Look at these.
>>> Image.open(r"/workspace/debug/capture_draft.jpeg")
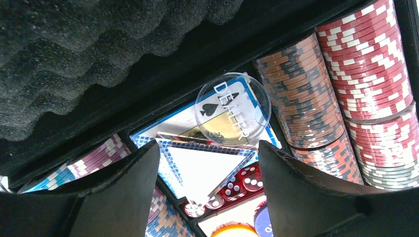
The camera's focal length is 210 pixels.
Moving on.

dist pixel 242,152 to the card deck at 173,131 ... 5.2 cm
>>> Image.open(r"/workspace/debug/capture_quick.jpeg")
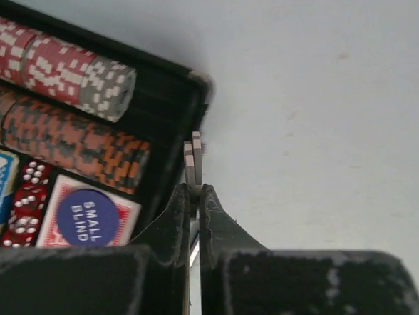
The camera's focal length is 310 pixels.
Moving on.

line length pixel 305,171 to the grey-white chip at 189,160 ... 14.4 cm
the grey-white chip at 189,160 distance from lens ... 13.5 cm
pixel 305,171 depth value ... 25.0 cm
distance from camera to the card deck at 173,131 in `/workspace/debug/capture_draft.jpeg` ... 14.9 cm
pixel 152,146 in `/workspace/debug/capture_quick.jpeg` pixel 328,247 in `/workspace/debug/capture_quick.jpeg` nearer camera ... pixel 152,146 in `/workspace/debug/capture_quick.jpeg`
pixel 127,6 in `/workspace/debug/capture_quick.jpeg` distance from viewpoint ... 22.8 cm
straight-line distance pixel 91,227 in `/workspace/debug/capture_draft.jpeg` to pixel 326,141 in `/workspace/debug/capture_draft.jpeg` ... 13.2 cm
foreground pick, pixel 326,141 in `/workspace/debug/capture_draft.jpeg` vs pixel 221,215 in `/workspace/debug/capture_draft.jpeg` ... pixel 326,141 in `/workspace/debug/capture_draft.jpeg`
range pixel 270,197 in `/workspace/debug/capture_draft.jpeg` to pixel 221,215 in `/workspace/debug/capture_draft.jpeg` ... 7.6 cm
